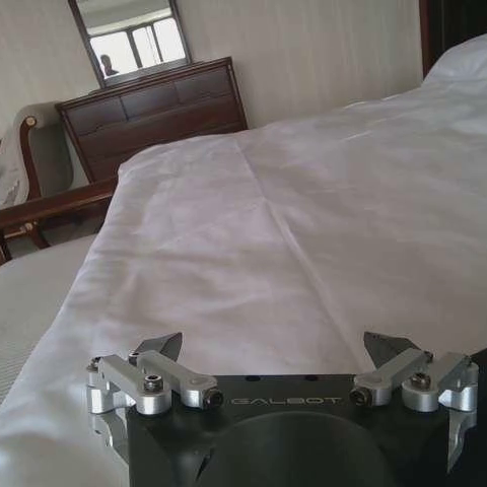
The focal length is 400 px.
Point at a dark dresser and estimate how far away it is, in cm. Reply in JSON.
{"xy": [191, 100], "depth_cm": 262.2}
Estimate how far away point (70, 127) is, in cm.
255.5
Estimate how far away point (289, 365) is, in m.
0.274
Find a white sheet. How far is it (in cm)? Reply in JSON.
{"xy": [411, 215], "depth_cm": 44.4}
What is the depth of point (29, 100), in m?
2.879
